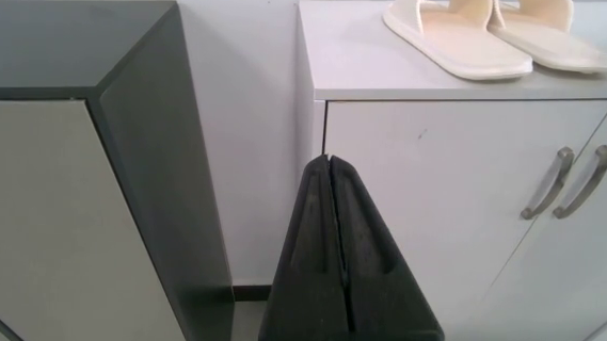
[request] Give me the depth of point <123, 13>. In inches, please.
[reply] Close to 12.0 inches.
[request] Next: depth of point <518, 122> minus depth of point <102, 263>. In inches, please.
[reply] Roughly -3.7 inches.
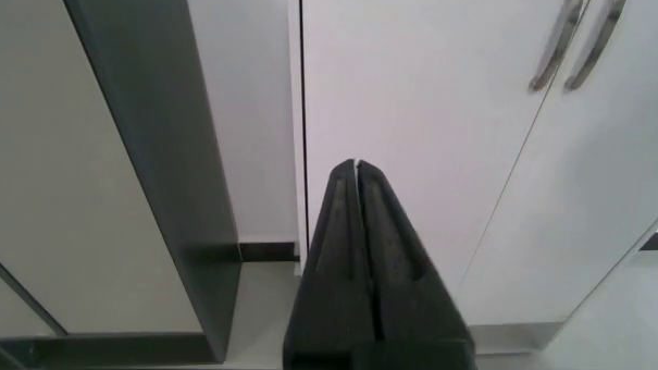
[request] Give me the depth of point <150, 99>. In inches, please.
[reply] Close to 11.8 inches.
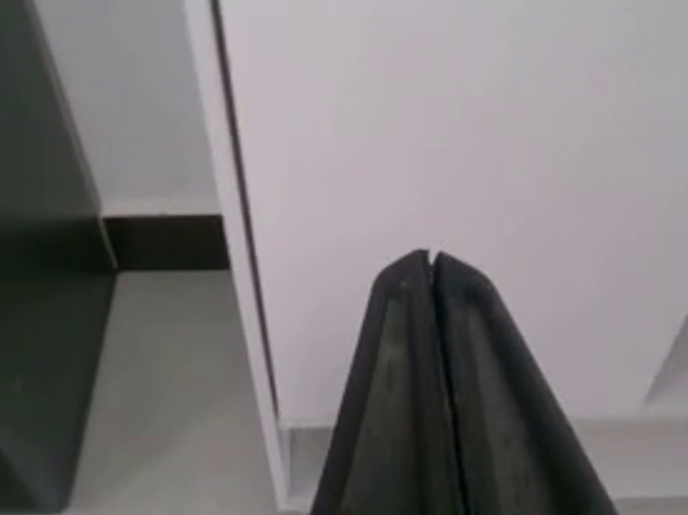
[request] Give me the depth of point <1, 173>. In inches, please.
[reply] Close to 17.1 inches.
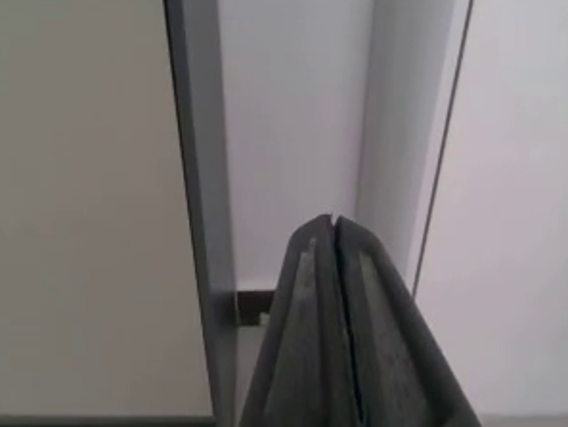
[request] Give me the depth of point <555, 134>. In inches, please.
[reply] Close to 14.3 inches.
